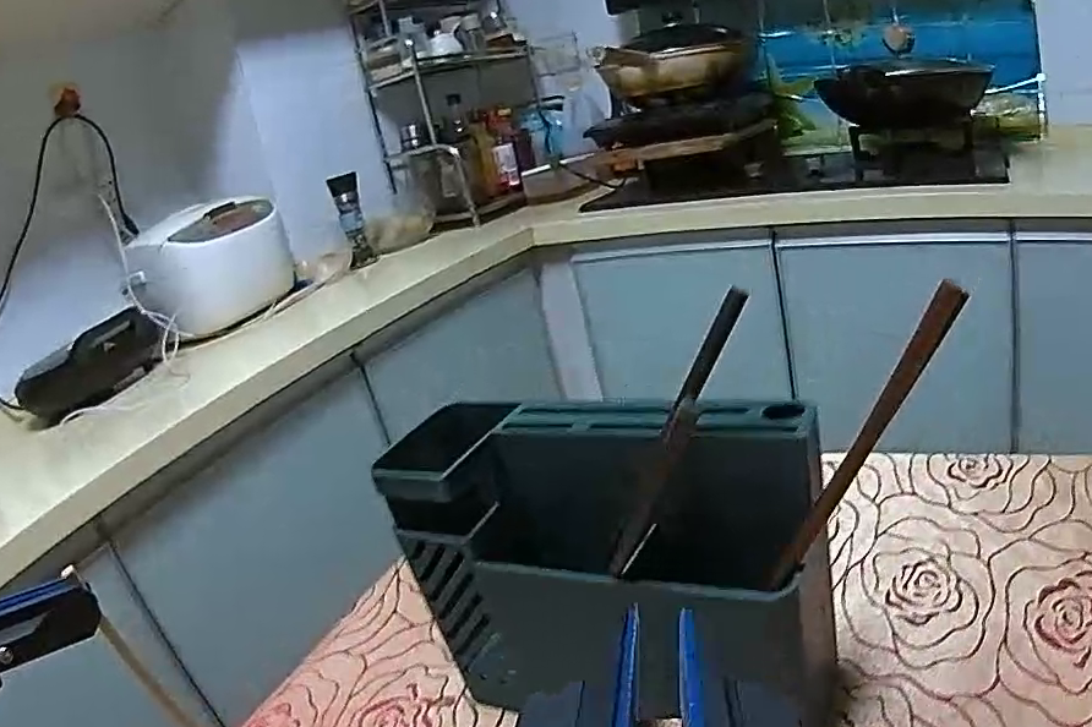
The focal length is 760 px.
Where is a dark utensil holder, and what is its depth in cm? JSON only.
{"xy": [504, 501], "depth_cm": 38.0}
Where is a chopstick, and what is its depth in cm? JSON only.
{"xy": [681, 424], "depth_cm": 31.7}
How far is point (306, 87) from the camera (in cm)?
124.8
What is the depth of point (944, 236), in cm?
101.5
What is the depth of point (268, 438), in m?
0.845
